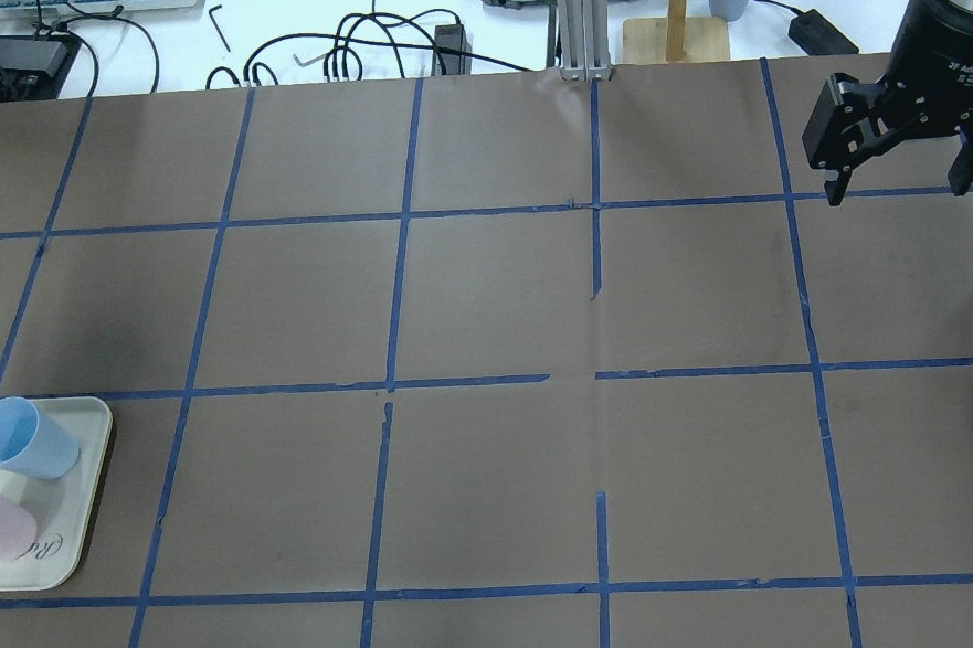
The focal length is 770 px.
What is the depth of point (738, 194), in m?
0.978
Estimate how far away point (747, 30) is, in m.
1.199
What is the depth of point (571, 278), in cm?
94.1
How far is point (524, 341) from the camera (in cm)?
90.8
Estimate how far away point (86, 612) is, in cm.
80.3
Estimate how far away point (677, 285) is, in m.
0.932
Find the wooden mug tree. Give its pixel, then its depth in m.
(675, 36), 1.144 m
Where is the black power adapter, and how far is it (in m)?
(811, 31), 1.162 m
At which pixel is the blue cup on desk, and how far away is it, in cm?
(727, 6), 117.9 cm
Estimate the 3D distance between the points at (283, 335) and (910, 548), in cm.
74.8
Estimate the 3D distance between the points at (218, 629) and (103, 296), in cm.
46.5
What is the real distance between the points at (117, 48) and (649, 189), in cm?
94.9
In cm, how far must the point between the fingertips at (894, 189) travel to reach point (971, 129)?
8.0
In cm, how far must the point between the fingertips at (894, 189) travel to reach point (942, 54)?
15.2
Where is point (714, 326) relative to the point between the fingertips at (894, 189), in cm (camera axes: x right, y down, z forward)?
-7.6, 7.5, 33.3
